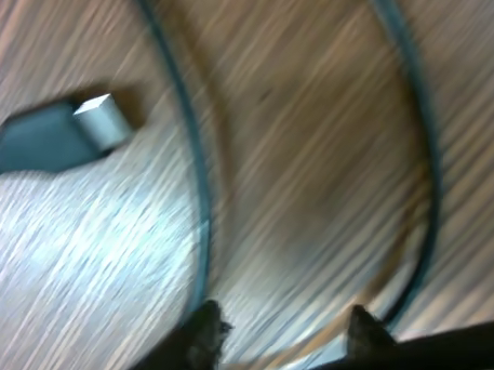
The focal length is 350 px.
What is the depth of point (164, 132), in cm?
11.3
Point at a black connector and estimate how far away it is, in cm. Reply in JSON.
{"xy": [63, 135], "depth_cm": 10.6}
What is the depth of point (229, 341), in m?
0.134
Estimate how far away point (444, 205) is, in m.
0.122
